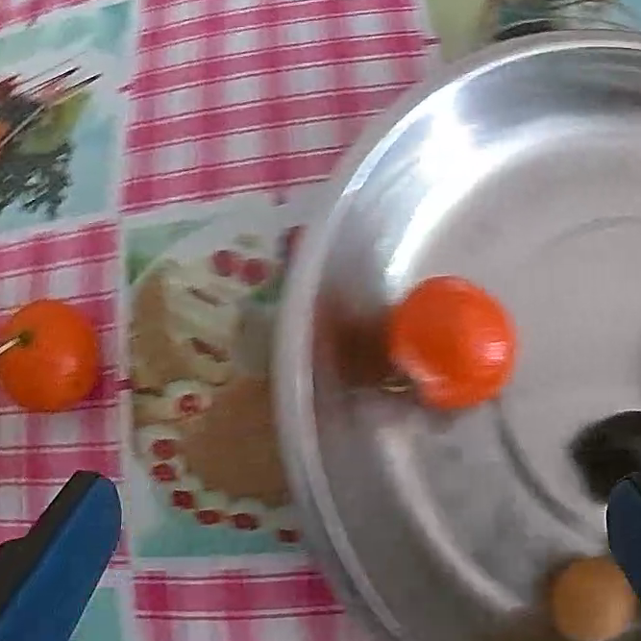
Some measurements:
Tallying items from right to left across the image, does the mandarin located at column 451, row 342 get tallied before the small orange fruit located at column 590, row 599? Answer: no
If the gripper ignored the item closer to the image's top edge, which of the mandarin located at column 451, row 342 or the small orange fruit located at column 590, row 599 would it pick? Answer: the small orange fruit
Would the mandarin located at column 451, row 342 have to move leftward in the picture to reach its centre? Answer: yes
Would cropping away the right half of the photo leave the small orange fruit located at column 590, row 599 in it? Answer: no
